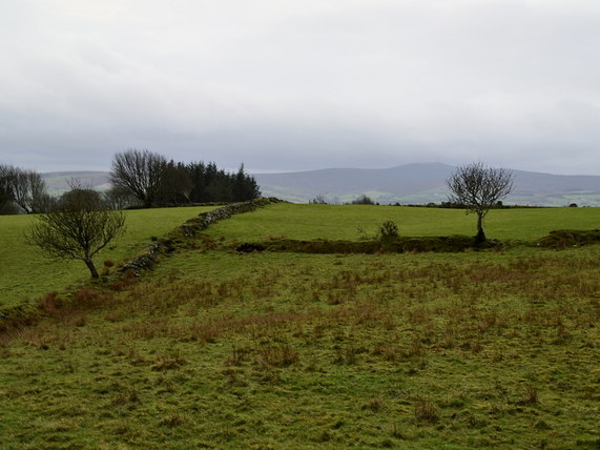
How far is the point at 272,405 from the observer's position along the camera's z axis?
10636 mm

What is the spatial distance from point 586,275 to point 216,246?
3109cm

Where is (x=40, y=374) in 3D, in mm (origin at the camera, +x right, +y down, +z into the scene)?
(-8664, 5002, 14062)

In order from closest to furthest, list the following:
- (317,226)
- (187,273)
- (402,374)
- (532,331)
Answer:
(402,374) < (532,331) < (187,273) < (317,226)

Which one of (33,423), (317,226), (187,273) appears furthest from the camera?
(317,226)

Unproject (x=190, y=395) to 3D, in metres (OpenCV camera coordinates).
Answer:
(-2.98, 4.66, 11.46)

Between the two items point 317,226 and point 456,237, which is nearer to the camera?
point 456,237

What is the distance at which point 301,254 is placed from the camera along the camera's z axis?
38.9 metres

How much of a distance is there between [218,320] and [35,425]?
10860 millimetres

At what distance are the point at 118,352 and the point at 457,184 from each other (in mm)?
31944

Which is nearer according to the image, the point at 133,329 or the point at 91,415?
the point at 91,415

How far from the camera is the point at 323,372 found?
12706mm

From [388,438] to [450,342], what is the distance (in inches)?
264

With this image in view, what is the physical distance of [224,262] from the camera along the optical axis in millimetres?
37105

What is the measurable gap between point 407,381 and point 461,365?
2140 millimetres

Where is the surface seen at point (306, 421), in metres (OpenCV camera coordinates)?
(0.15, 4.56, 9.76)

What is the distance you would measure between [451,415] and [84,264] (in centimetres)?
3512

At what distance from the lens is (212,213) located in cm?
5542

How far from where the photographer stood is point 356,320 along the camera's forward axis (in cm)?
1823

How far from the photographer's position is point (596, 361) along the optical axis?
40.0 ft

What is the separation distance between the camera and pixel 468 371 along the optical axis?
12132mm

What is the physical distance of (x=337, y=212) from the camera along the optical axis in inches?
2501

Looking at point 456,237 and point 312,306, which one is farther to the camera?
point 456,237
